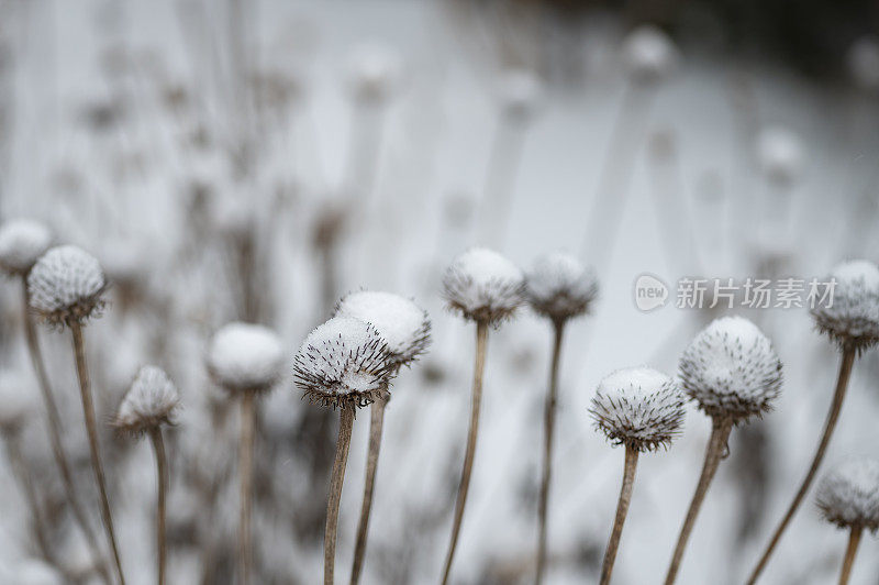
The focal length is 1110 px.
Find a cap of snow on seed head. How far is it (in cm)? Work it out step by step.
Position in the image: (732, 370)
Edges: (704, 329), (760, 414)
Apparent span = sqrt((760 - 704)^2 + (414 - 329)^2) = 102 px
Physical span: about 3.1 cm
Depth = focal length * physical span / apparent span = 1110 * 3.1 / 102 = 33.7 cm
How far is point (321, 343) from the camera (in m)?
0.32
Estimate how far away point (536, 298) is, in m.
0.41
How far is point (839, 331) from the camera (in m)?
0.36
